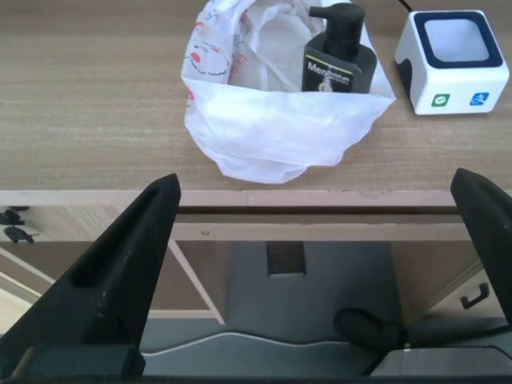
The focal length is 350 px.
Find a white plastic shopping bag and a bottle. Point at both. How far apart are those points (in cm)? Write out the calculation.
White plastic shopping bag: at (271, 129), depth ≈ 31.7 cm
Bottle: at (339, 63), depth ≈ 31.3 cm
Offset across the image ≈ 8.5 cm
Depth offset = 31.7 - 31.3 = 0.4 cm
Total distance = √(offset across the image² + depth offset²) = √(8.5² + 0.4²) = 8.5 cm
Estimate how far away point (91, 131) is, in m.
0.393
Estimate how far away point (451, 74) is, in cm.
37.5
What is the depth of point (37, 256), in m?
0.602
